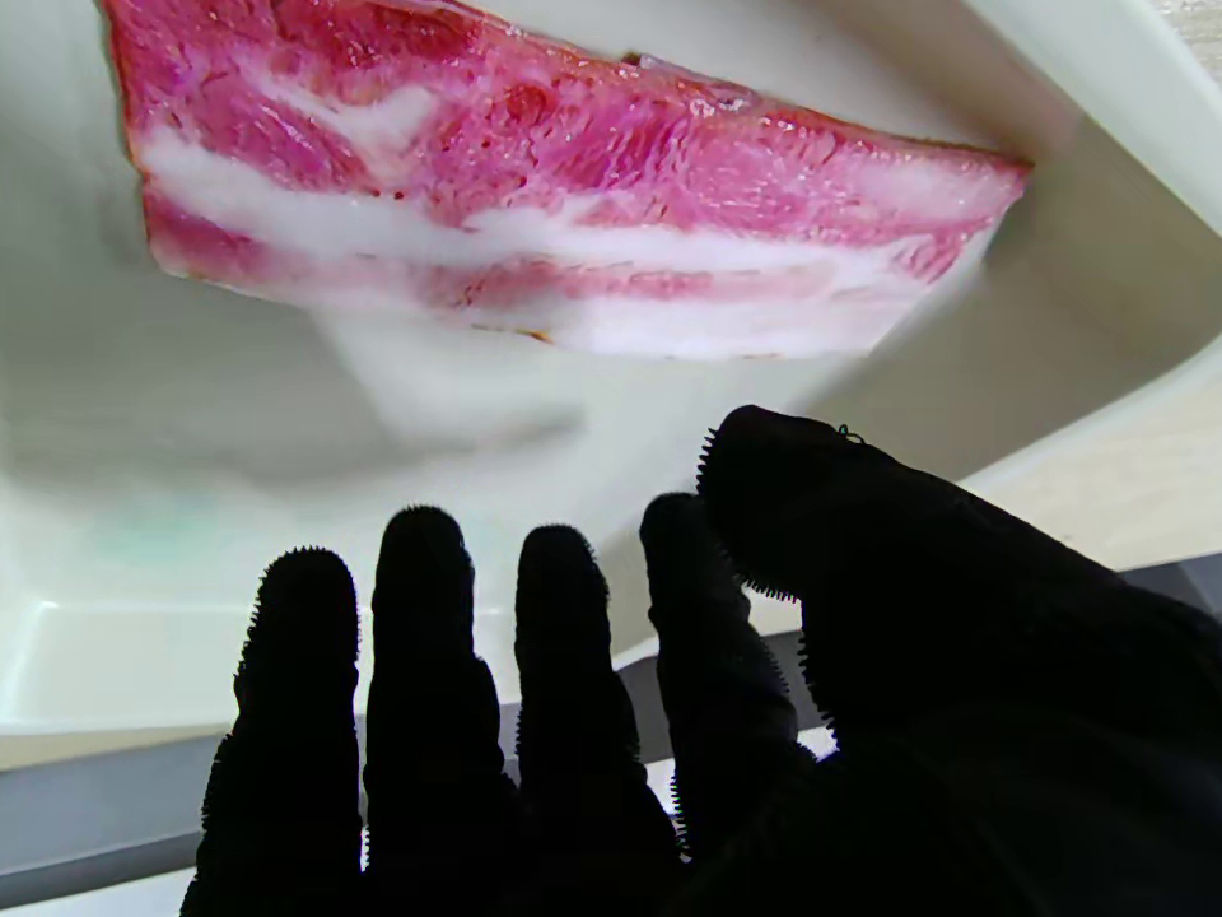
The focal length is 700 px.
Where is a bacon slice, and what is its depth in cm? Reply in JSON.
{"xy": [405, 161], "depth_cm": 11.0}
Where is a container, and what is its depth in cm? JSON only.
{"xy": [134, 428], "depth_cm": 16.3}
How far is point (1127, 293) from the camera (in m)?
0.136
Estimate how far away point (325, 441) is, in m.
0.179
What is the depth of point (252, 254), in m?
0.120
